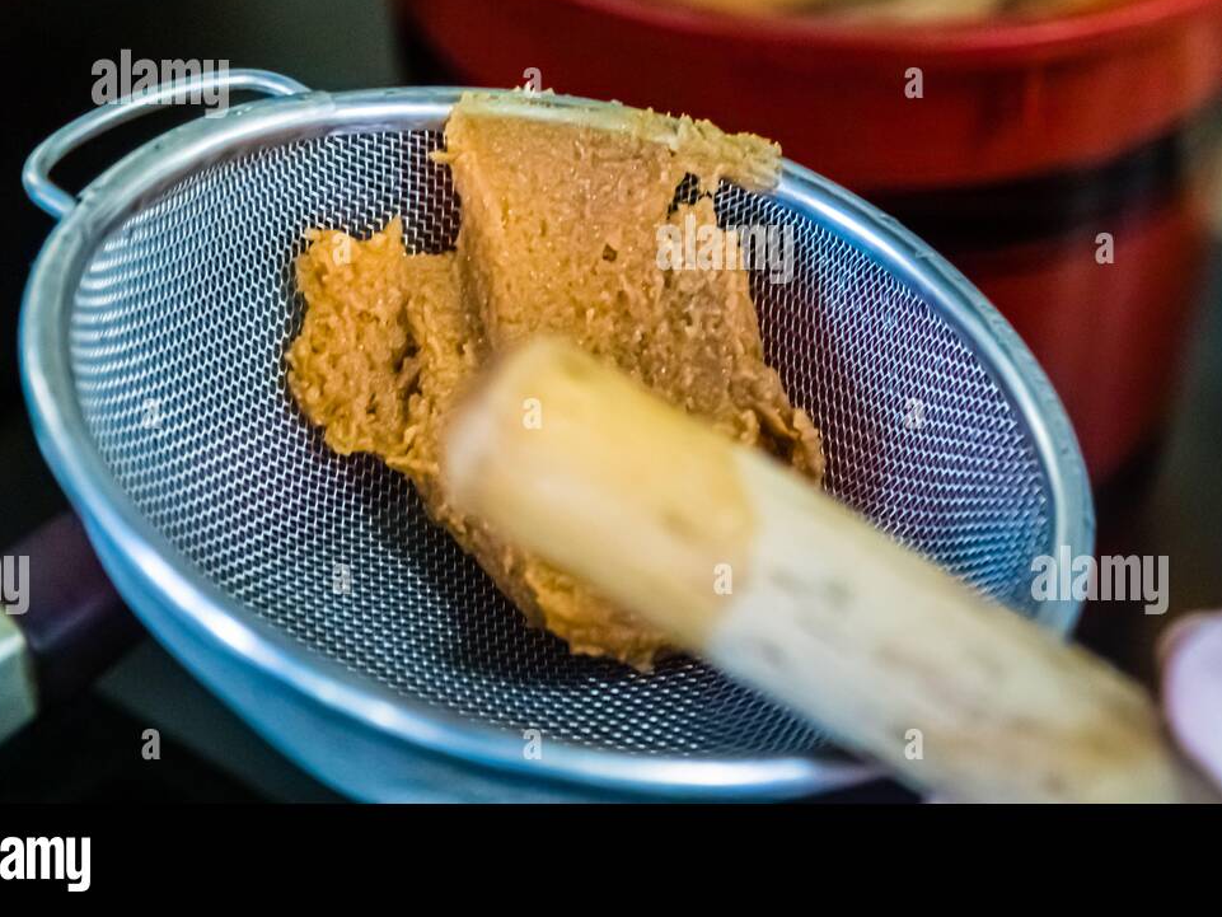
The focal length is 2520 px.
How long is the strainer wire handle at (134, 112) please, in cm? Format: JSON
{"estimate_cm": 4.3}

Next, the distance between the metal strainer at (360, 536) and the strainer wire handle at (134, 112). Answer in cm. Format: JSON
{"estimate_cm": 7.6}

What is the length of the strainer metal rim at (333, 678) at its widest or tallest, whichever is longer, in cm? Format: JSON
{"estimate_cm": 15.4}

